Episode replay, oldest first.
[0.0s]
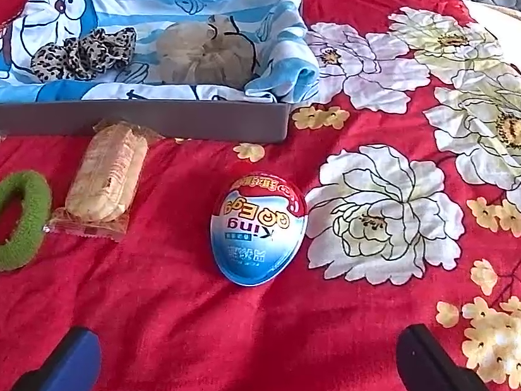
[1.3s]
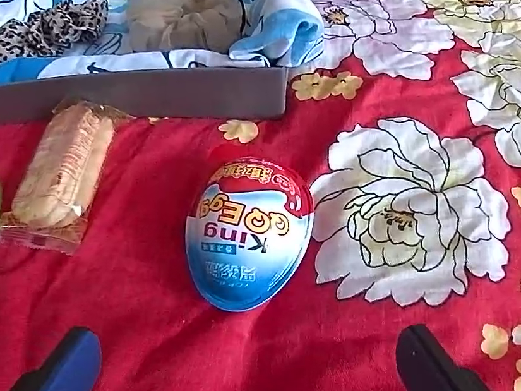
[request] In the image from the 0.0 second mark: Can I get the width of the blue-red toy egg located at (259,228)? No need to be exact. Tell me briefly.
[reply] My estimate is 5 centimetres.
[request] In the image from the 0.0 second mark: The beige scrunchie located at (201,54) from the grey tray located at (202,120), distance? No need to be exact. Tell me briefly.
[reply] Close to 7 centimetres.
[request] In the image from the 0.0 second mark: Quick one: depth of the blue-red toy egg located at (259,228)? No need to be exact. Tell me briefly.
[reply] Approximately 20 centimetres.
